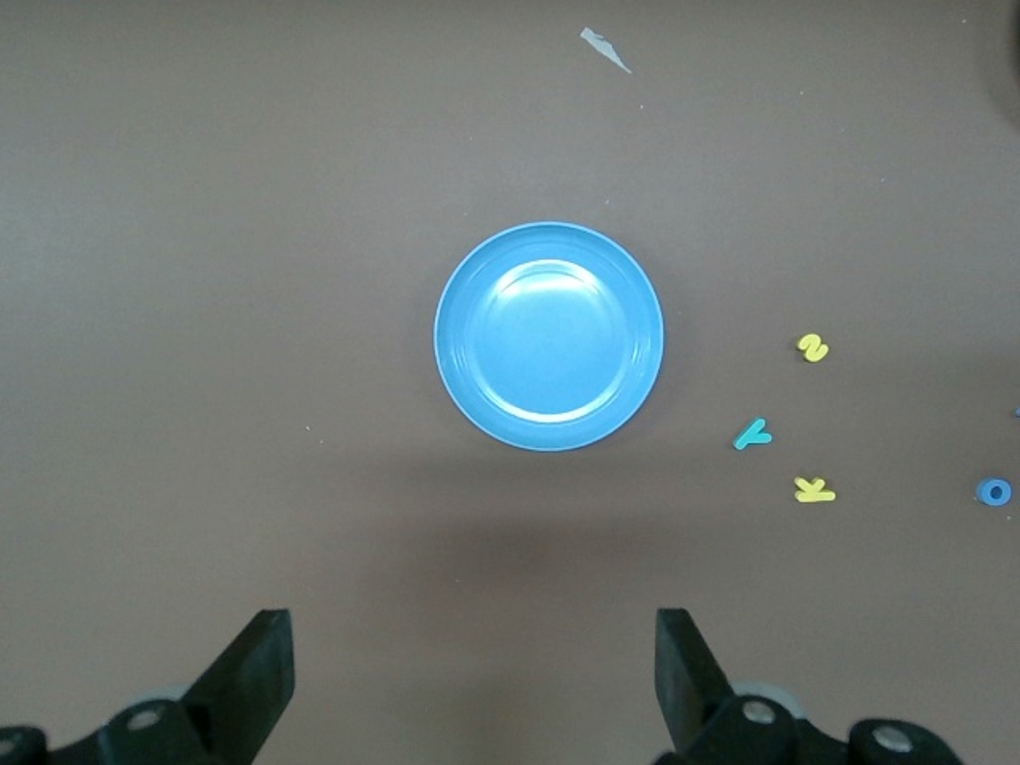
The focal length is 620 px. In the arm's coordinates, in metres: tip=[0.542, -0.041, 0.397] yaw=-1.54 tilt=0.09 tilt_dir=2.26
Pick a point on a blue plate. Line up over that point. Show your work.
Blue plate: pixel (550, 314)
Going straight down, the gripper lands at: (536, 394)
Error right in the image: about 0.013 m
Error up in the image: about 0.071 m
Image right, in the arm's axes = (cos(yaw), sin(yaw)) = (cos(-1.54), sin(-1.54)) = (0.031, -1.000)
Image up, in the arm's axes = (-sin(yaw), cos(yaw)) = (1.000, 0.031)
Move = error right * image right + error up * image up = 0.013 * (0.031, -1.000) + 0.071 * (1.000, 0.031) = (0.071, -0.011) m
Goal = tip + move = (0.542, -0.041) + (0.071, -0.011) = (0.613, -0.052) m
Distance to move = sqrt(0.071^2 + (-0.011)^2) = 0.072 m
Lined up to begin with (within 0.02 m)? 0.072 >= 0.02, so no
